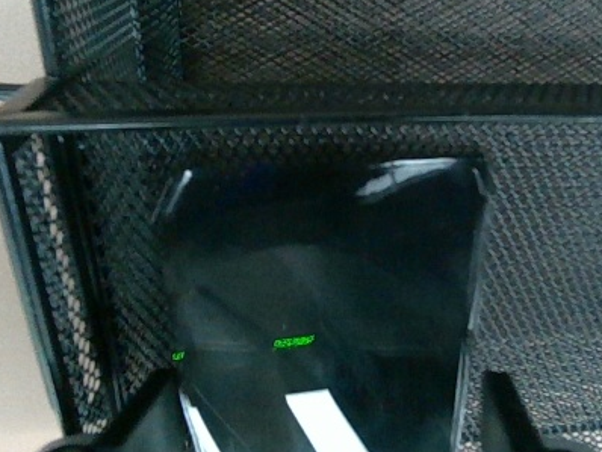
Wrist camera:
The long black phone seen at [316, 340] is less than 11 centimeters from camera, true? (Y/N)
N

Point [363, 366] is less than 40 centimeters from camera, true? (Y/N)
Y

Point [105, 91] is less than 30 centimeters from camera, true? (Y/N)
Y

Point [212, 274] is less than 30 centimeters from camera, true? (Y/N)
Y

